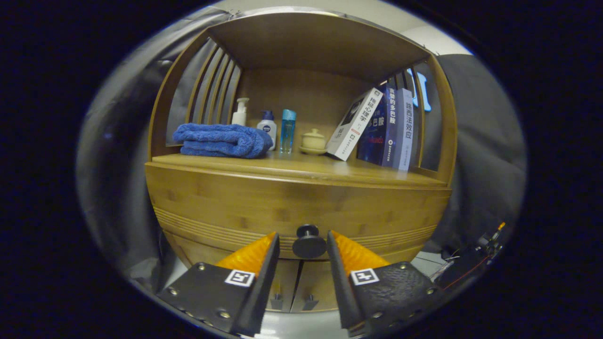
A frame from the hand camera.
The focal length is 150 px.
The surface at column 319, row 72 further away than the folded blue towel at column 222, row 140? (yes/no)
Yes
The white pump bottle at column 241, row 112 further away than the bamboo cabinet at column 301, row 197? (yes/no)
Yes
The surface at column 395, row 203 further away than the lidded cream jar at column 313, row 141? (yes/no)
No
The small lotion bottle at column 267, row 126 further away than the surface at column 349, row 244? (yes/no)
Yes
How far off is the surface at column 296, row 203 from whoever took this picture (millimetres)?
About 174 millimetres
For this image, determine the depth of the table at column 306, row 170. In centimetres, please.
About 18.2 centimetres
